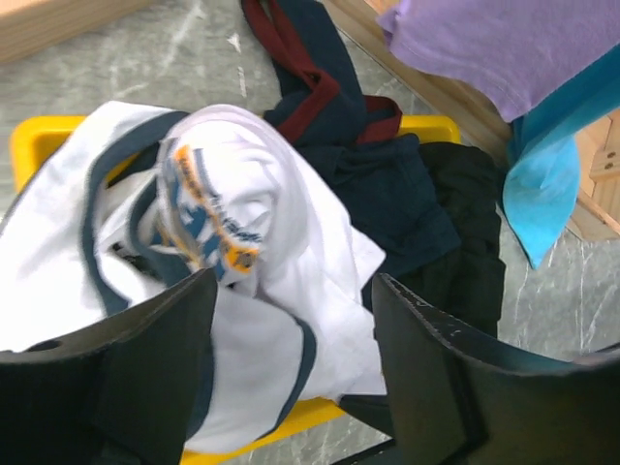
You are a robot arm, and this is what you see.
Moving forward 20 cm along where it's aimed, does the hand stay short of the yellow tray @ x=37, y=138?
Nope

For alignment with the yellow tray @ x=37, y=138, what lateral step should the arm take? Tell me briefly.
Looks like 16.4 cm left.

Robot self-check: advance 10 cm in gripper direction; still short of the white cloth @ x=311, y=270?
Nope

